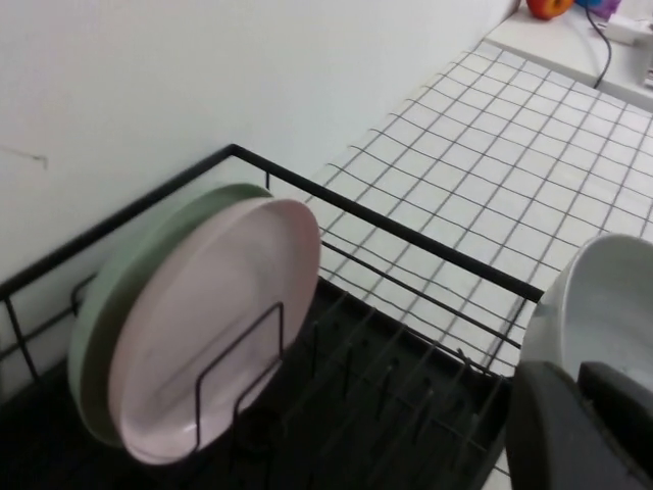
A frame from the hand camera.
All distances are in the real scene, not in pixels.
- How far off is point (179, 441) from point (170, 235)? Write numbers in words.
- Fourteen centimetres
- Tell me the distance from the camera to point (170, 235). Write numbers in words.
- Thirty-eight centimetres
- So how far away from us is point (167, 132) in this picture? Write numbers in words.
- Forty-six centimetres
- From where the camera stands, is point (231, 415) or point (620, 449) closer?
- Point (620, 449)
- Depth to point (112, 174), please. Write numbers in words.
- Forty-four centimetres
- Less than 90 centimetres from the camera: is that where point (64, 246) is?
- Yes
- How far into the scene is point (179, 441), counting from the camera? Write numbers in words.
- Forty-two centimetres
